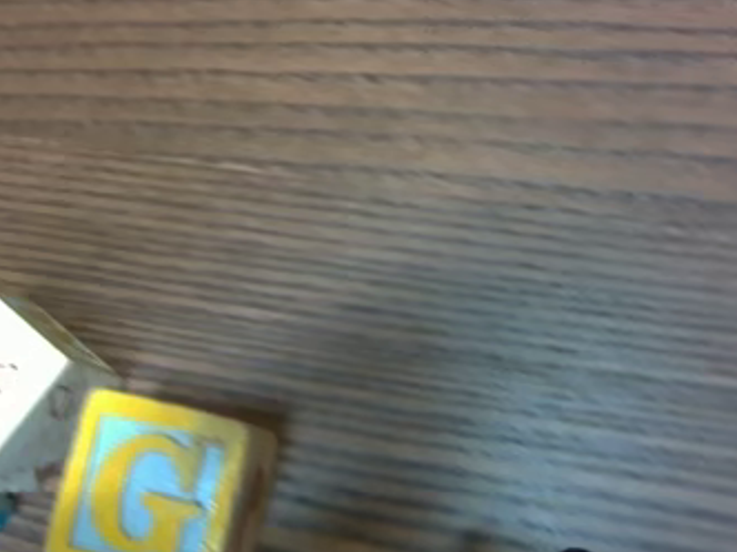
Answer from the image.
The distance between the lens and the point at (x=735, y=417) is fourteen centimetres.
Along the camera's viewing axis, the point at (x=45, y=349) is twelve centimetres out.
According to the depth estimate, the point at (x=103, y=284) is sixteen centimetres from the camera.
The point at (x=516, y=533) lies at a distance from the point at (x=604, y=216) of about seven centimetres.
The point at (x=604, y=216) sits sixteen centimetres from the camera.
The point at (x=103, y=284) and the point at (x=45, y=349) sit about four centimetres from each other.
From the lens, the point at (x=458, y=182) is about sixteen centimetres away.
